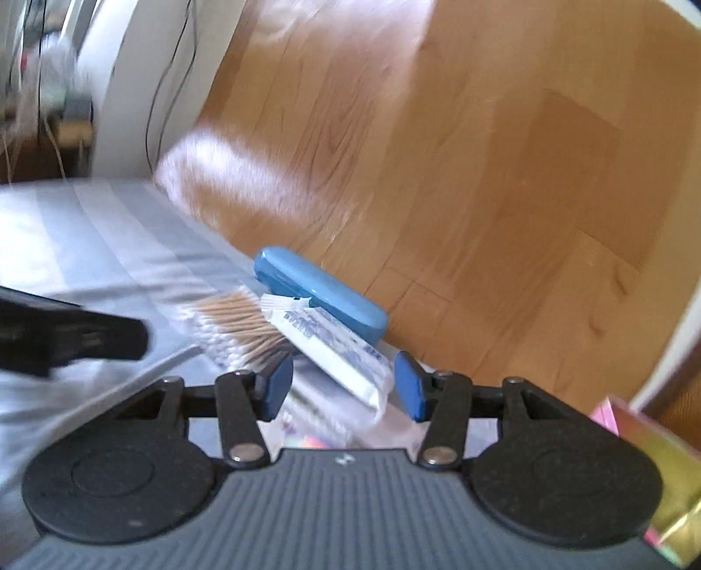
Given 60 centimetres, is the spot at <529, 225> nearer the camera than that? (yes/no)
yes
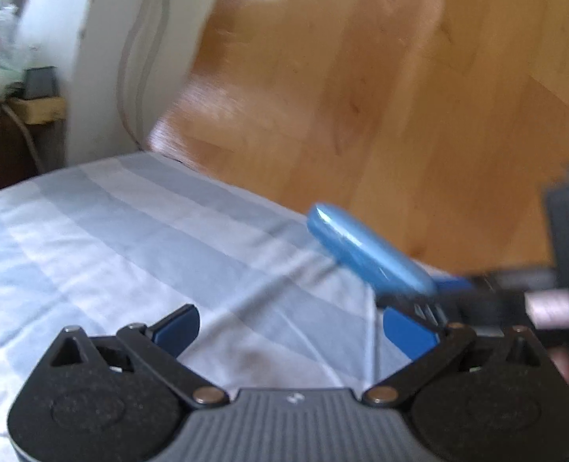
Given 16 centimetres, is the spot at <487, 200> nearer the camera than that? (yes/no)
no
